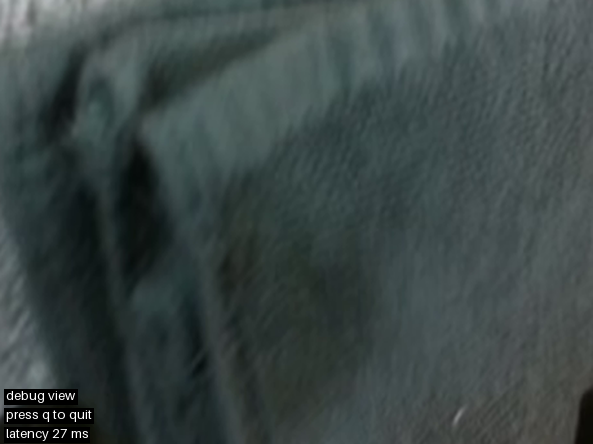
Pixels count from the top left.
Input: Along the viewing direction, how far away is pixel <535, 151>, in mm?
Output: 177 millimetres
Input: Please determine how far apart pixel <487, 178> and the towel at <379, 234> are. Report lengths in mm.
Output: 39 millimetres
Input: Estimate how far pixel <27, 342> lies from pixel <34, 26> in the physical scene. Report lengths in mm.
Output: 38 millimetres
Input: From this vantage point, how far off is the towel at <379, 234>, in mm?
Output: 136 millimetres
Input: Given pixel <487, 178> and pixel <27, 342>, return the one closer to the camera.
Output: Pixel <27, 342>
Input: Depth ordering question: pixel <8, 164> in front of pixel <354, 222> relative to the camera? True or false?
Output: True
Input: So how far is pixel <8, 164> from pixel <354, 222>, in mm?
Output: 59 millimetres
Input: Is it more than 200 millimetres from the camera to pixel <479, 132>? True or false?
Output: False
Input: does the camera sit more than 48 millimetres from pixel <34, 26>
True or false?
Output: True
